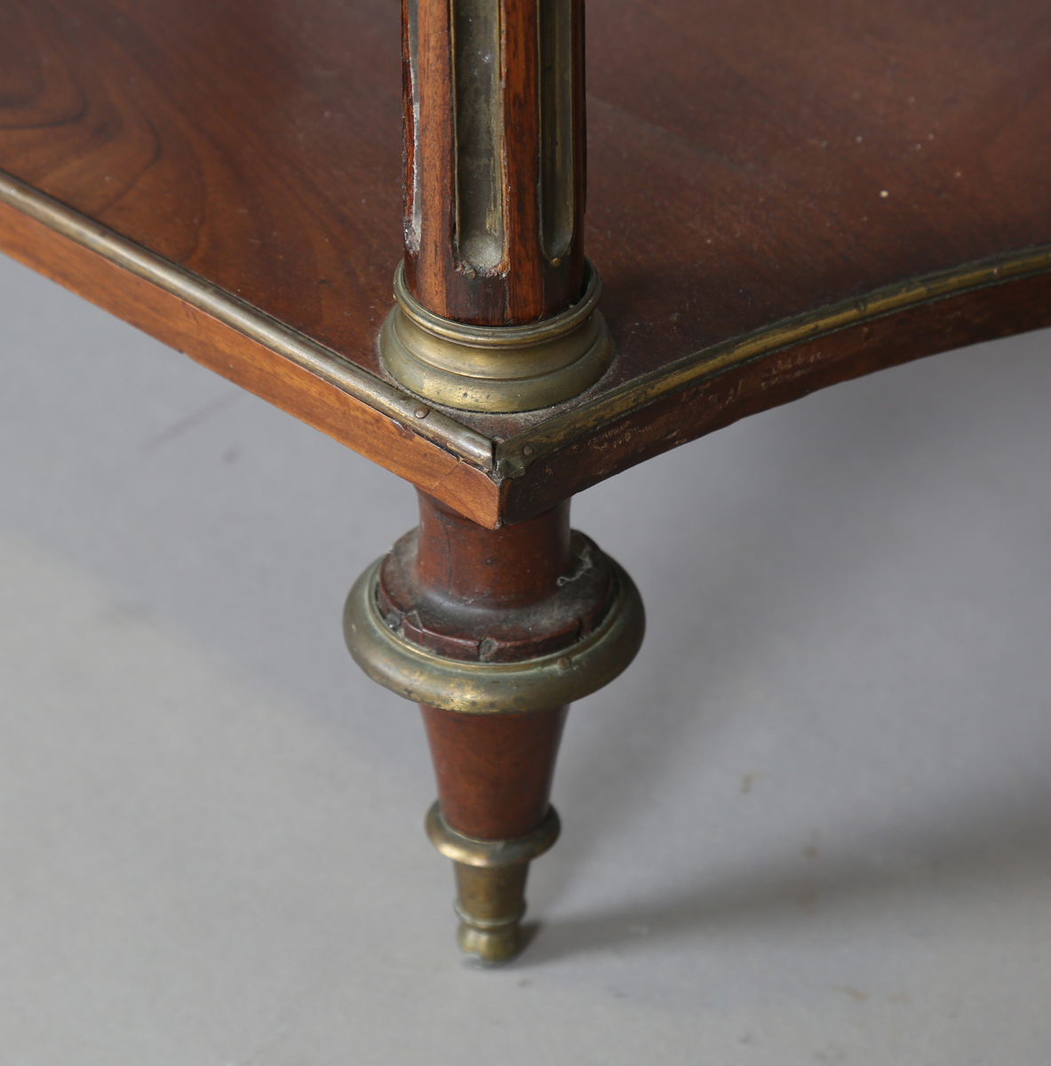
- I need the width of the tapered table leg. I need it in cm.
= 6.0
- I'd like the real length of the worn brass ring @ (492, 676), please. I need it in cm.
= 6.5
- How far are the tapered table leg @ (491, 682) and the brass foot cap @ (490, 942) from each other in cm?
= 12.0
